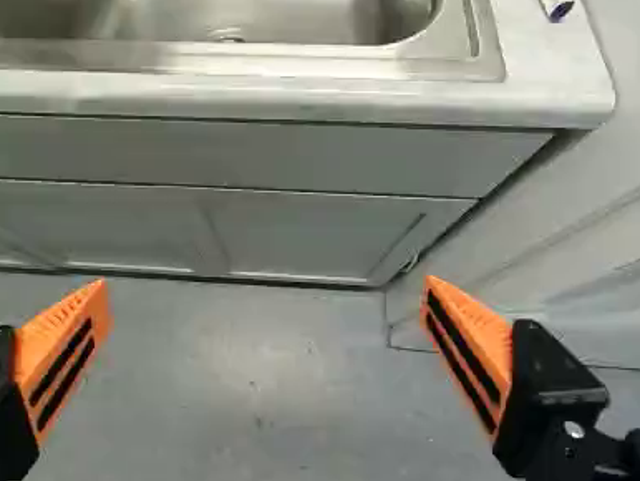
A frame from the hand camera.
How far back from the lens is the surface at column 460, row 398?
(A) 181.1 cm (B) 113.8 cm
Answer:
B
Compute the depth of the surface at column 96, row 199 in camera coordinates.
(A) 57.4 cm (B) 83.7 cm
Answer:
A
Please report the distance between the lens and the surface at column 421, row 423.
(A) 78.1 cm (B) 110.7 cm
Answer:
B
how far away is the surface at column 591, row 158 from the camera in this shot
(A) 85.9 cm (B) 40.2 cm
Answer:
B
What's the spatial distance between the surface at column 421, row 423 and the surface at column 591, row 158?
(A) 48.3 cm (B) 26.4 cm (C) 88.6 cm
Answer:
C
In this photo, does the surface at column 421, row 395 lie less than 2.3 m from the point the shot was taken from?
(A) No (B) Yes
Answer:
B
